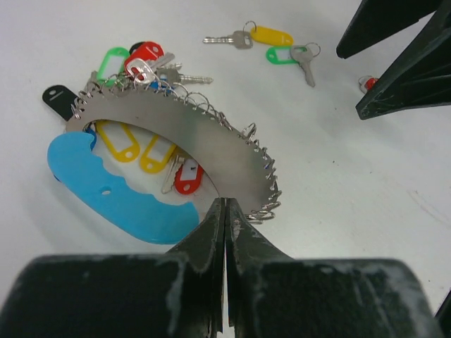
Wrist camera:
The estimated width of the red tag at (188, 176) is 2.7 cm.
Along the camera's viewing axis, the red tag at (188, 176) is 21.9 cm out.
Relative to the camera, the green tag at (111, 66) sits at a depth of 25.8 cm.
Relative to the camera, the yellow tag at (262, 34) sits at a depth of 29.8 cm.
